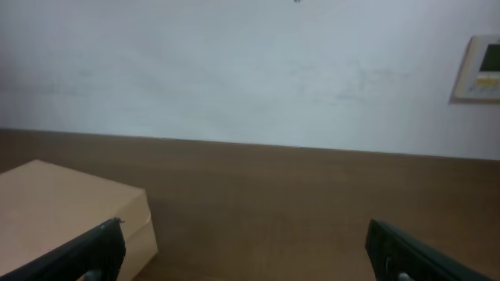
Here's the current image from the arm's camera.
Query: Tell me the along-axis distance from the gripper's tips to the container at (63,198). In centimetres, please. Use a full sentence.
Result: Moving straight along its axis, the tool tip reaches the level of the container at (63,198) after 15.7 centimeters.
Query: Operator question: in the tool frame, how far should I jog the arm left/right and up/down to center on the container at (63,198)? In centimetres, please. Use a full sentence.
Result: To center the container at (63,198) on the tool axis, the gripper moves 20.9 centimeters to the left and 10.8 centimeters down.
